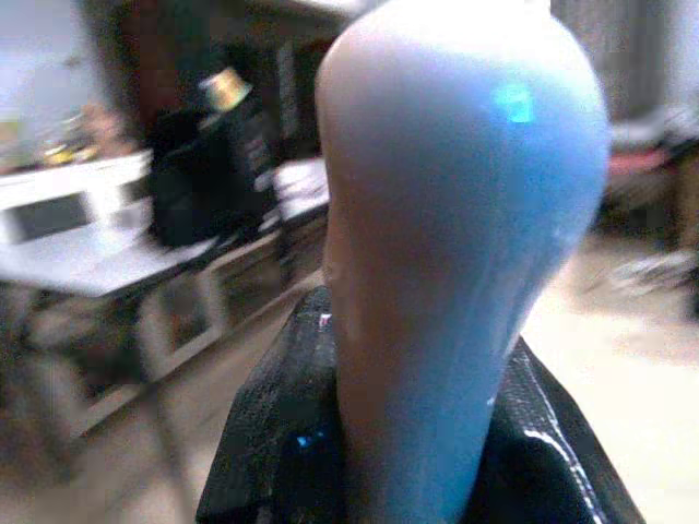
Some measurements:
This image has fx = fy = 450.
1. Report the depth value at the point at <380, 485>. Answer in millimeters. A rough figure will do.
60 millimetres
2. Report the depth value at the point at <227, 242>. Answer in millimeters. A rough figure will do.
896 millimetres
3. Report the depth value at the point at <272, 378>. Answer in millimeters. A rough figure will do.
65 millimetres
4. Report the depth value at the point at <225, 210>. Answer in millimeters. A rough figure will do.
876 millimetres
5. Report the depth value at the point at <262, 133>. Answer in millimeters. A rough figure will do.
892 millimetres
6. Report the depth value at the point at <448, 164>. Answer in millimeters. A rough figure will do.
57 millimetres
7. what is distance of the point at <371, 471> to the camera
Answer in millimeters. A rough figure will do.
60 millimetres
